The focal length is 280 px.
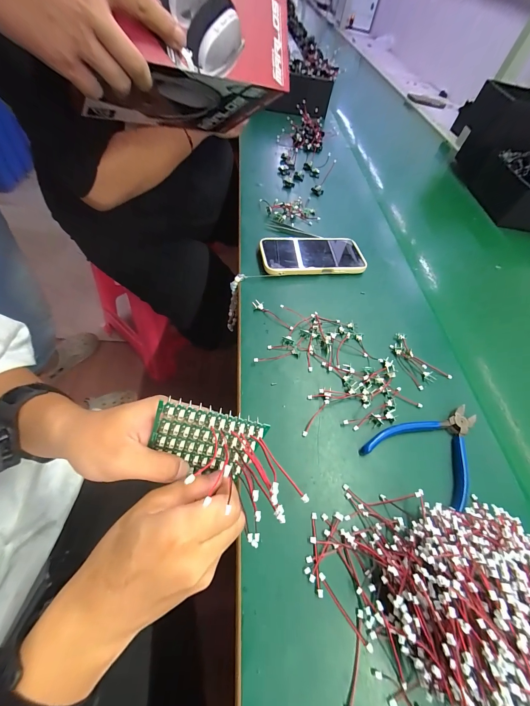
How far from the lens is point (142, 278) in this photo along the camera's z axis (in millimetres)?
643

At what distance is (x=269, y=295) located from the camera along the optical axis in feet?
1.389

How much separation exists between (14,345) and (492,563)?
0.502 m

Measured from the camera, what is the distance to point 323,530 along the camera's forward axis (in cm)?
24.9

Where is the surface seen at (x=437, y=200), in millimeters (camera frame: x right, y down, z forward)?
(544, -480, 872)

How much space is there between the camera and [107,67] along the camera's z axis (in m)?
0.253

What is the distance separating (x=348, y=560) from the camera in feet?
0.786

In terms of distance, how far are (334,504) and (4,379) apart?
1.189 feet

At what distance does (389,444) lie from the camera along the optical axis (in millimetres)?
308

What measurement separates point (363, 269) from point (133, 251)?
1.546 feet

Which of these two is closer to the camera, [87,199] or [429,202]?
[87,199]

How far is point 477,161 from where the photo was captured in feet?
2.481

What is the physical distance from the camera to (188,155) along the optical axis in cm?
52.7

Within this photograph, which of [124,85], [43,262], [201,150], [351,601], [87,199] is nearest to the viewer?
[351,601]

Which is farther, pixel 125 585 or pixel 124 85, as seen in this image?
pixel 124 85

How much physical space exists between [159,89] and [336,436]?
1.522ft

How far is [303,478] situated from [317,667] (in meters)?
0.128

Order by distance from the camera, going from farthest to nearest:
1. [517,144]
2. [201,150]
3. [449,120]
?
1. [449,120]
2. [517,144]
3. [201,150]

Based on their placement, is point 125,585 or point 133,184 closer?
point 125,585

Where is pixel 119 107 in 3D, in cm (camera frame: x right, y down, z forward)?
(-19.8, -33.6, 37.8)

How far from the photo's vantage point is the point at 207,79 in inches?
12.51

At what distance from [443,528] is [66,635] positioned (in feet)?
0.915

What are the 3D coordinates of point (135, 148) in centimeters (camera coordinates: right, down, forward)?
(-21.2, -33.4, 45.3)
